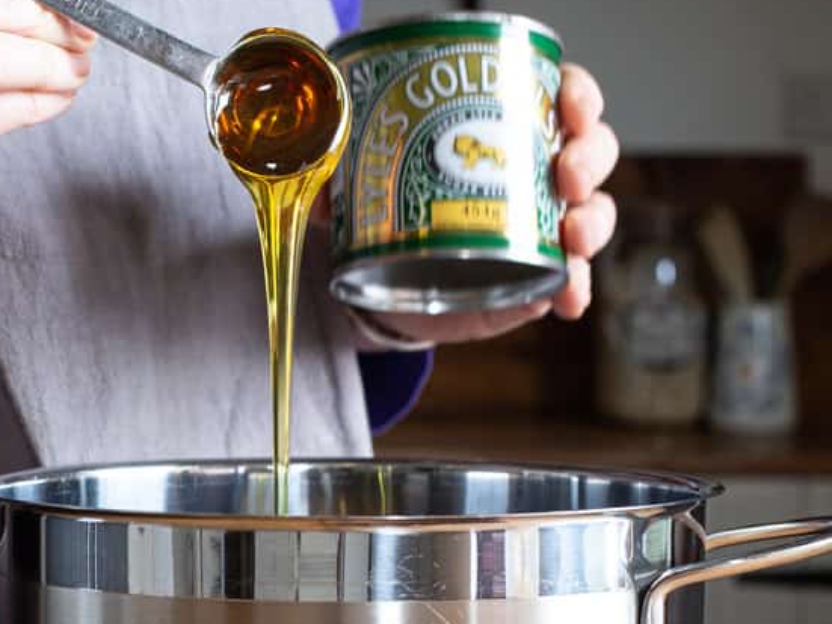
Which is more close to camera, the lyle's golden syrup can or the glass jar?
the lyle's golden syrup can
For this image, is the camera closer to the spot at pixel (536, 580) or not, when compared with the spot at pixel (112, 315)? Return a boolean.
true
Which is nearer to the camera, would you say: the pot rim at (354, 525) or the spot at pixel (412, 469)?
the pot rim at (354, 525)
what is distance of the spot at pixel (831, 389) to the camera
209.3 centimeters
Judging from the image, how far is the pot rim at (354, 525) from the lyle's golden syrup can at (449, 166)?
17.5 centimeters
